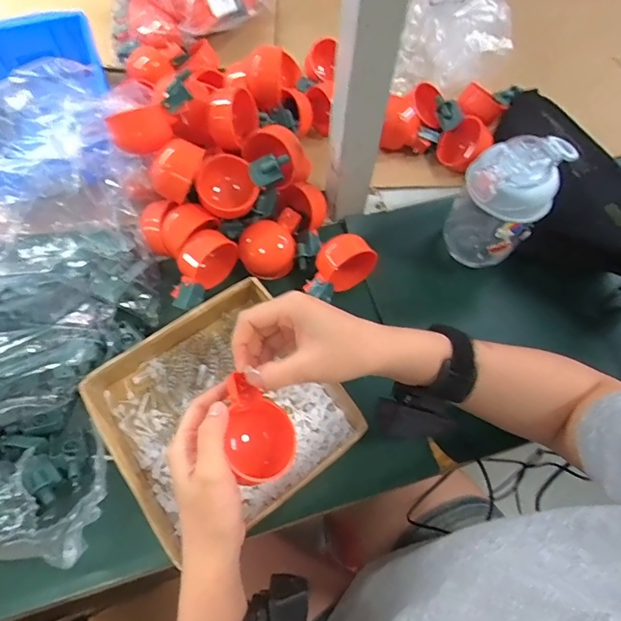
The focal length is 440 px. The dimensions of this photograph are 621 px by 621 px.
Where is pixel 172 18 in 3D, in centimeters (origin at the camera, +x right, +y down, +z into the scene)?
(-19.0, -40.2, 60.3)

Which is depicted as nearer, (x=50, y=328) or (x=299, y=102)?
(x=50, y=328)

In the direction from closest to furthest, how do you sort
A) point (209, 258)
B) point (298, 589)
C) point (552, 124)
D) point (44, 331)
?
point (298, 589)
point (44, 331)
point (209, 258)
point (552, 124)

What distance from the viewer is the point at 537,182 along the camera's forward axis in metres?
0.404

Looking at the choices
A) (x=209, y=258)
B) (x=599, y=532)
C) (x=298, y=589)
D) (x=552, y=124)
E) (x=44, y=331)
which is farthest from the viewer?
(x=552, y=124)

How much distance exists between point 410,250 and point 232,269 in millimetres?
211

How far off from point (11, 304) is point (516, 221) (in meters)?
0.487

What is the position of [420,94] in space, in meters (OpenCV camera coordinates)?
(0.146, -0.288, 0.581)

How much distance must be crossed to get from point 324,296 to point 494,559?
27.2cm

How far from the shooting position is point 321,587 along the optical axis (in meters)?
0.578

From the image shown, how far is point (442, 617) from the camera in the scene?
10.54 inches

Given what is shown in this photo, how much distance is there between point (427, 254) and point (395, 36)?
240mm

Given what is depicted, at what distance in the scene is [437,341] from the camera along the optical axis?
343 millimetres

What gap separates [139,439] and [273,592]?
17.7 cm

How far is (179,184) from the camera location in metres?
0.442

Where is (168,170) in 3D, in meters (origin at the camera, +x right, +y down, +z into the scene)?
(-0.142, -0.139, 0.437)

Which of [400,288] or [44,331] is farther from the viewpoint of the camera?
[400,288]

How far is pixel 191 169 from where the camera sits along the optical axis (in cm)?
43.5

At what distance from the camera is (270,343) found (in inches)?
14.17

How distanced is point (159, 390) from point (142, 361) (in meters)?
0.036

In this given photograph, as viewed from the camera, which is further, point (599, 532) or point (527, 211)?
point (527, 211)

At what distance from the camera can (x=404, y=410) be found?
1.157 feet

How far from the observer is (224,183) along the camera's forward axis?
479mm
